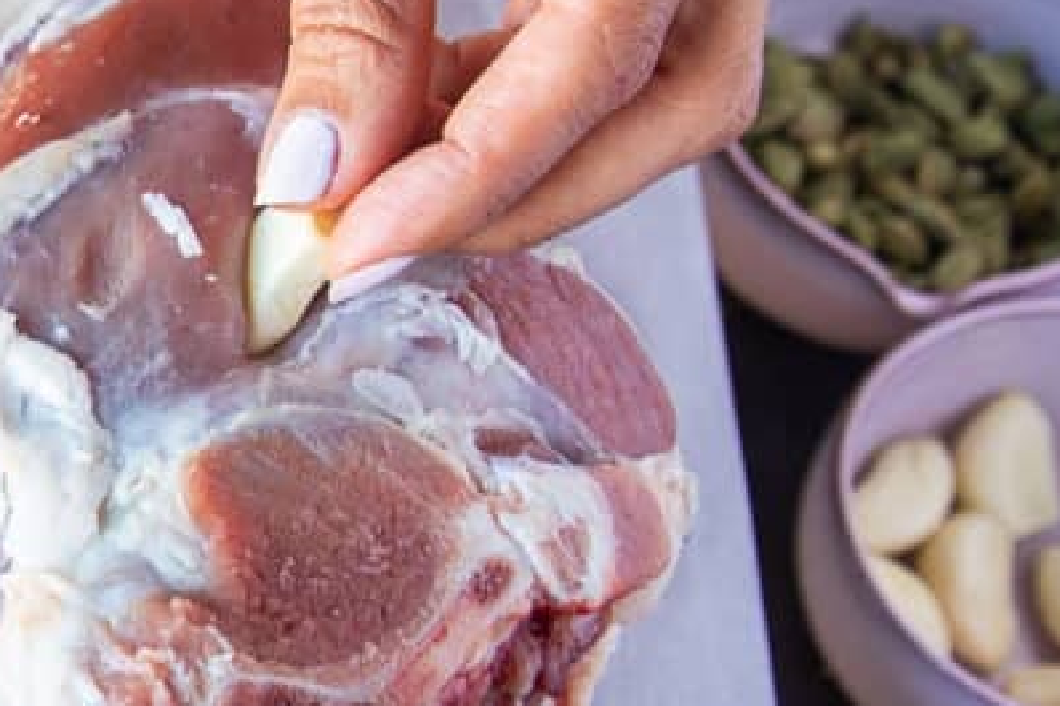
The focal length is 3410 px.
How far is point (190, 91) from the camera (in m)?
0.587
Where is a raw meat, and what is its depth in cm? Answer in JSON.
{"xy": [51, 512], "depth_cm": 53.6}
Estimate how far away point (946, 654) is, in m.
0.708
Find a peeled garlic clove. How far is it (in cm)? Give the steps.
Location: (973, 587)
Endpoints: (960, 512), (989, 670)
Span in pixels = √((989 - 960)² + (670 - 512)²) = 161 px
True span ≈ 3.4 cm
Depth = focal length × true span / span in pixels = 3410 × 3.4 / 161 = 72.0 cm
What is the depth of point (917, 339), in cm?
72.0
